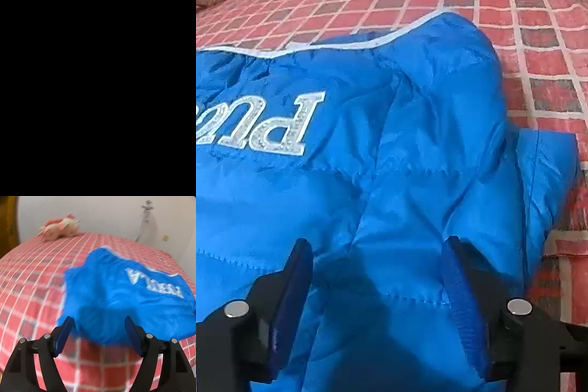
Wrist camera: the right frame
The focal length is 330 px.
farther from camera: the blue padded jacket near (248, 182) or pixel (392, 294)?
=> blue padded jacket near (248, 182)
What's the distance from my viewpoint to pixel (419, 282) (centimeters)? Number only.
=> 12.3
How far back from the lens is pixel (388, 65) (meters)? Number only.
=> 0.206
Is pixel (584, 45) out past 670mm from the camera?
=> No.
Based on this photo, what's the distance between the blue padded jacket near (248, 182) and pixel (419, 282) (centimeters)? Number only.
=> 10.4
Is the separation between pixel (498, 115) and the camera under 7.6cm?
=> No.
